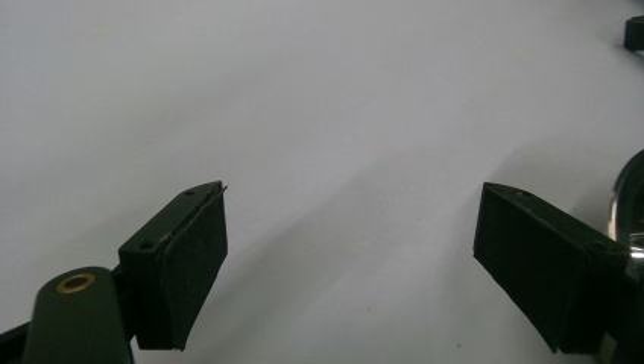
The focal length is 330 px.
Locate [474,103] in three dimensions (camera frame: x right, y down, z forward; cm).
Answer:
(8.8, -4.5, 18.9)

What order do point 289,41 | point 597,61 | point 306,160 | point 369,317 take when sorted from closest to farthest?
point 369,317, point 306,160, point 289,41, point 597,61

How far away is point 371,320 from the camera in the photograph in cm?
12.9

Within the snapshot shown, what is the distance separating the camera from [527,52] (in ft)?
0.71

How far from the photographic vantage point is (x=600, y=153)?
190mm

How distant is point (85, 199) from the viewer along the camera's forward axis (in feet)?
0.43

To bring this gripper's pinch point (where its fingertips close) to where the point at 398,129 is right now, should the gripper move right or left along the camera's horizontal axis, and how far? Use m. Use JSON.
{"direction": "right", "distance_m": 0.030}

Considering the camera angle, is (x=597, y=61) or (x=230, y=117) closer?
(x=230, y=117)

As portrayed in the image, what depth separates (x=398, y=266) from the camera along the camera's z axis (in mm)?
141

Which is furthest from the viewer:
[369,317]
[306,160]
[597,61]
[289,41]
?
[597,61]

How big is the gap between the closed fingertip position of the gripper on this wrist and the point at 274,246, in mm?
41

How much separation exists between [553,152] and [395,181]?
0.327 ft

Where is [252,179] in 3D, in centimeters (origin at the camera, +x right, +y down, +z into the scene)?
(-3.1, -0.1, 14.6)

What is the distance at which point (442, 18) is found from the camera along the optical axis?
0.22 meters

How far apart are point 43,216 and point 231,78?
0.10 m

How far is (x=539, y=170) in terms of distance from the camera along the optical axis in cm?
17.7

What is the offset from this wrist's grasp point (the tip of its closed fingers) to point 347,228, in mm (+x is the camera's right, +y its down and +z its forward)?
(1, 13, 31)

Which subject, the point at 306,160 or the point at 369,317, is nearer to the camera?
the point at 369,317

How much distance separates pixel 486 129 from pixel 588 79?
99 mm

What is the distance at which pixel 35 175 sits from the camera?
131 mm

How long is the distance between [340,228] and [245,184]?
0.05 m

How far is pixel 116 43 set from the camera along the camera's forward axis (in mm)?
165

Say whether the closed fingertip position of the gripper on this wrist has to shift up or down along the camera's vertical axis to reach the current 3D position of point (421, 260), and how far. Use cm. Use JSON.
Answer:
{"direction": "down", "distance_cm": 2.7}

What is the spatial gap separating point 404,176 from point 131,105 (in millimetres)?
133

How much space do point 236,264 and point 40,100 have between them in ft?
0.38

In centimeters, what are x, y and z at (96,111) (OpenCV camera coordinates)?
(-10.2, -3.2, 14.7)
